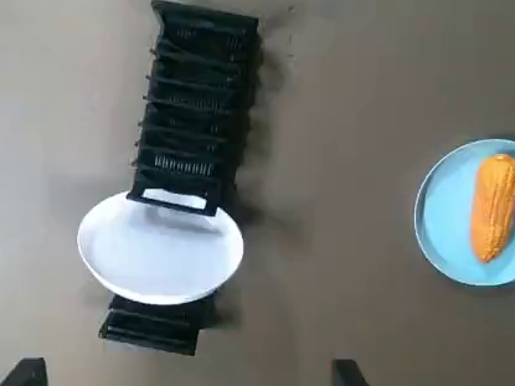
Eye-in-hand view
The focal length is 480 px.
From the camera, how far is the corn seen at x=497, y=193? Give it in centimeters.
Approx. 56.5 centimeters.
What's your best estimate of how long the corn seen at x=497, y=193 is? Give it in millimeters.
Approx. 133 millimeters.
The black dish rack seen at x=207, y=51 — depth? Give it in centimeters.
Approx. 57.6 centimeters.
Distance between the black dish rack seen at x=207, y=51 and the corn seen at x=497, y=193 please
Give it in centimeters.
Approx. 38.2 centimeters.
